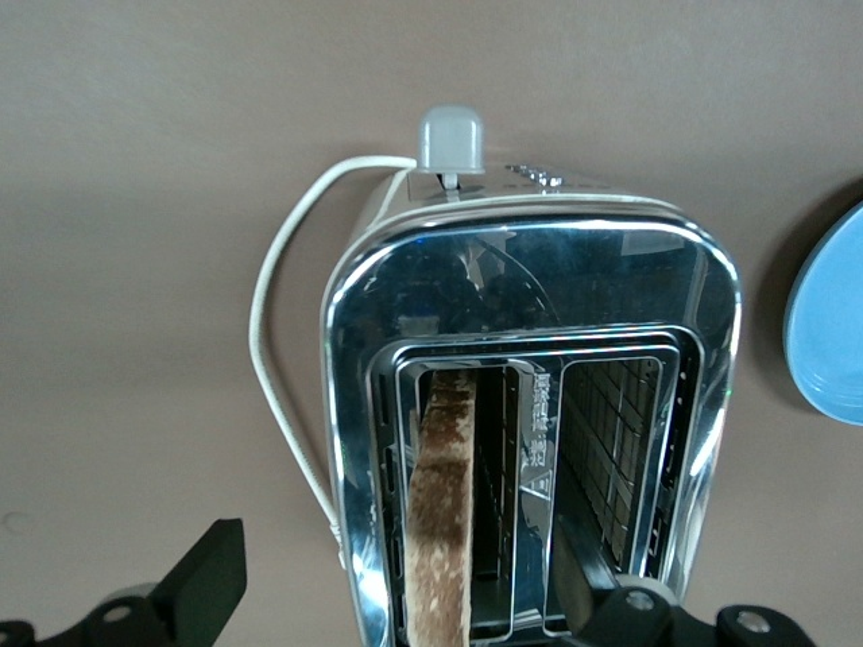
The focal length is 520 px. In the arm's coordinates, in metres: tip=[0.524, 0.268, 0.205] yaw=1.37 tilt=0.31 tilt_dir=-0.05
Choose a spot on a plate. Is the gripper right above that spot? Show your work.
Plate: at (825, 303)
Going straight down, the gripper lands at: (403, 518)
Offset right in the image ≈ 0.304 m
Offset up in the image ≈ -0.014 m, after correcting for the viewing angle (in raw pixels, the point is above the landing spot)
Image right, in the arm's axes = (cos(yaw), sin(yaw)) = (cos(1.37), sin(1.37)) = (0.199, 0.980)
Image up, in the arm's axes = (-sin(yaw), cos(yaw)) = (-0.980, 0.199)
Move = offset right × image right + offset up × image up = 0.304 × (0.199, 0.980) + (-0.014) × (-0.980, 0.199) = (0.074, 0.295) m
Target = tip + move = (0.524, 0.268) + (0.074, 0.295) = (0.598, 0.563) m
Distance to move = √(0.074² + 0.295²) = 0.304 m
Lined up (within 0.02 m)? 0.304 ≥ 0.02, so no
